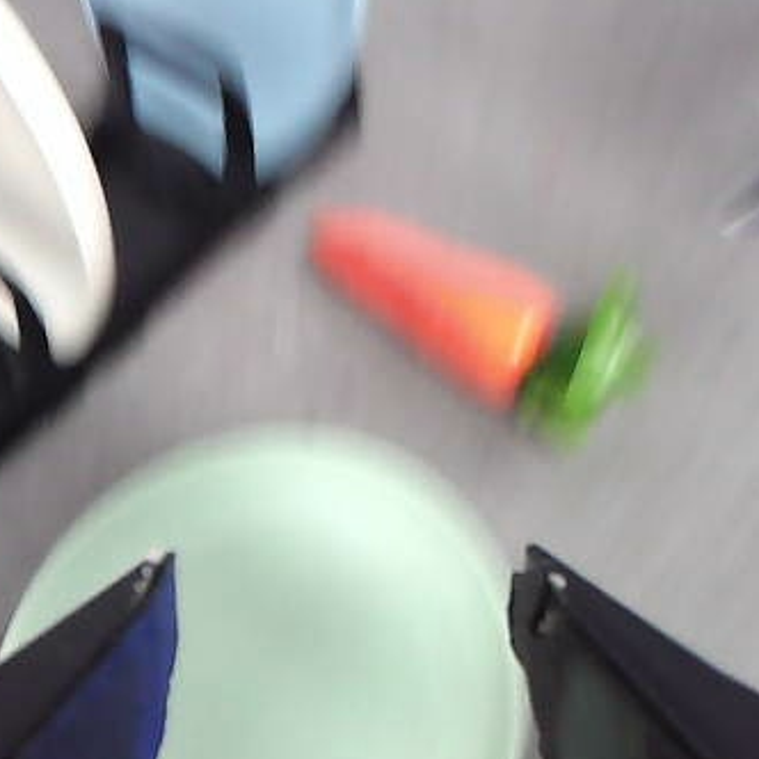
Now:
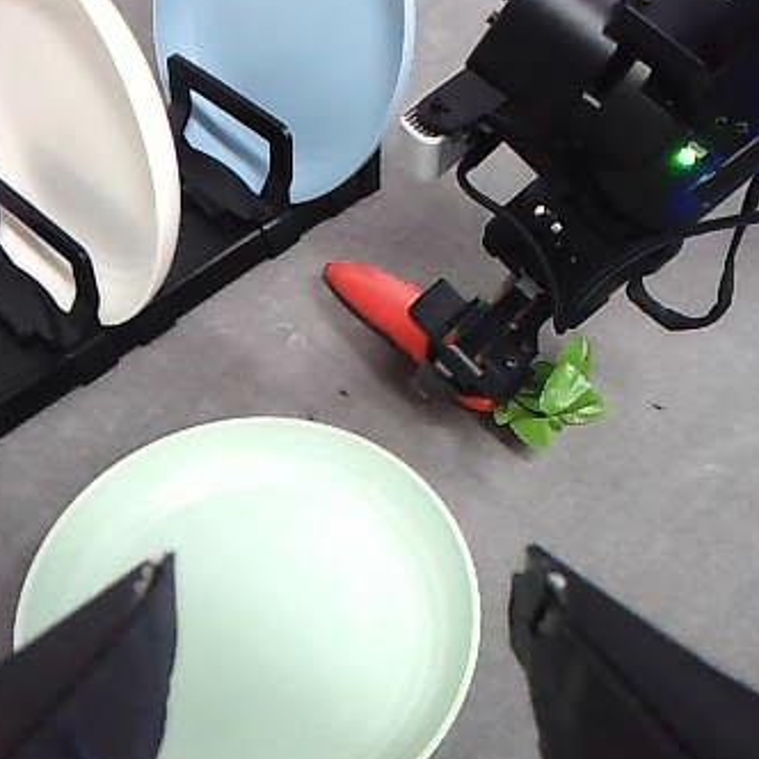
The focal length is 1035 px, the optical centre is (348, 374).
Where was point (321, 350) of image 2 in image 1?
[314, 346]
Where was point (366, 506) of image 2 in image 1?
[378, 541]
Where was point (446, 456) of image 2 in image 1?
[472, 457]
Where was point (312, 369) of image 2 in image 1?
[305, 370]
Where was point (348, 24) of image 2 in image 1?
out of view
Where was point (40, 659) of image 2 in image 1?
on the gripper
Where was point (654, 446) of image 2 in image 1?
[719, 419]
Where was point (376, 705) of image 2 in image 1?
out of view
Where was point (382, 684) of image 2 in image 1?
out of view
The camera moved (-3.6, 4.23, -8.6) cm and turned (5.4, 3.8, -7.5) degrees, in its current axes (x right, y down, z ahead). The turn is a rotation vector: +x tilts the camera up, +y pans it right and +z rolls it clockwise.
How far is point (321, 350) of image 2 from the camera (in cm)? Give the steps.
In image 1: (314, 346)
Lens distortion: small
Without the rotation = (314, 346) rotated by (-5.4, -3.8, 7.5) degrees = (243, 435)
Shift in y = 435 - 350 = 85 px
Pixels from centre = 435 - 374 = 61 px
Depth = (focal length * move down - pixels from centre * move ahead) / shift = (1035 * 4.23 - 61 * (-8.6)) / 85 = (4378.05 - (-524.6)) / 85 = 4902.65 / 85 = 57.7 cm
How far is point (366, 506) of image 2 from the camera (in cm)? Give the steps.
In image 1: (378, 541)
Lens distortion: small
Without the rotation = (378, 541) rotated by (-5.4, -3.8, 7.5) degrees = (280, 641)
Shift in y = 641 - 506 = 135 px
Pixels from centre = 641 - 374 = 267 px
Depth = (focal length * move down - pixels from centre * move ahead) / shift = (1035 * 4.23 - 267 * (-8.6)) / 135 = (4378.05 - (-2296.2)) / 135 = 6674.25 / 135 = 49.4 cm
